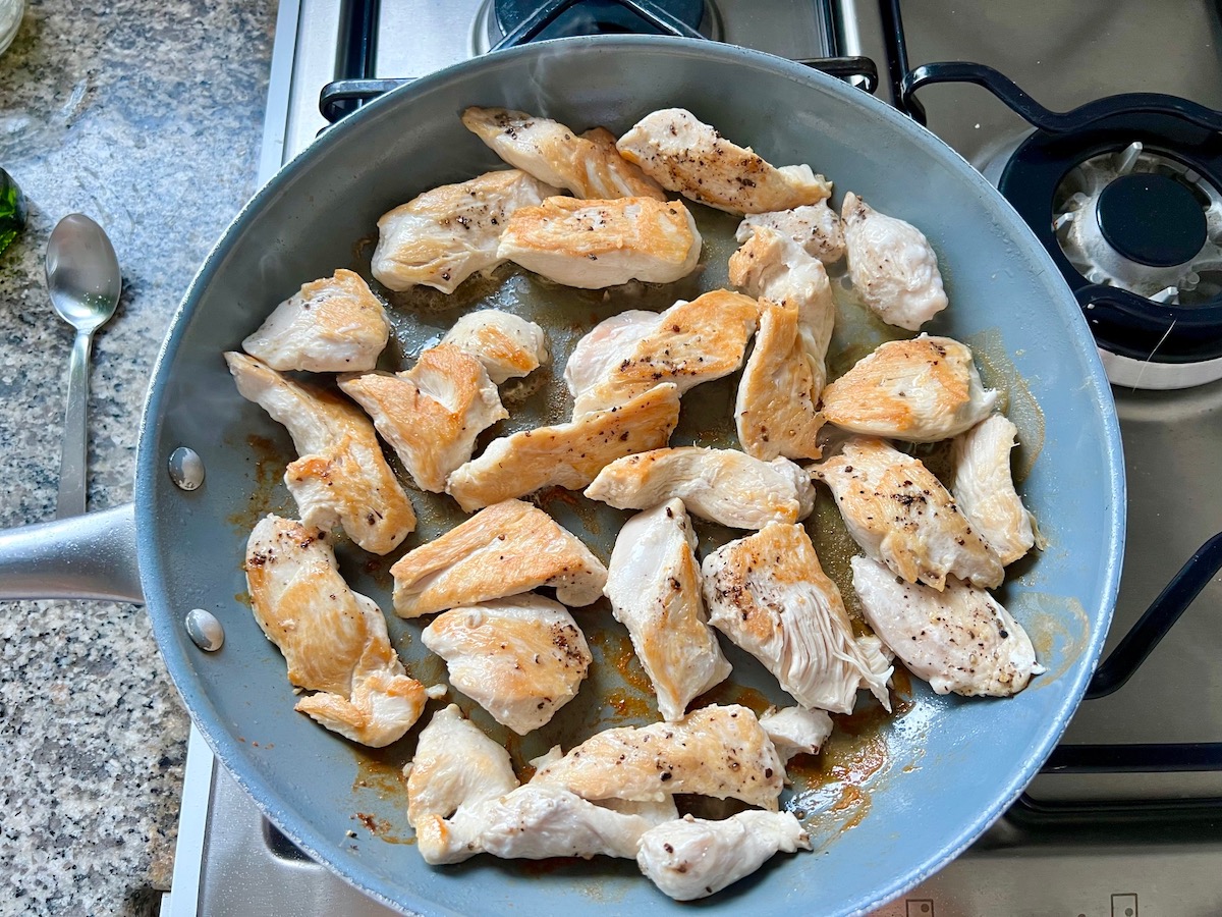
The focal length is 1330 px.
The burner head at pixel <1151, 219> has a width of 4 centimetres.
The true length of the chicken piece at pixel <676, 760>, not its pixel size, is 9 centimetres.
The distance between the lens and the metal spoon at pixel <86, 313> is 56 centimetres.
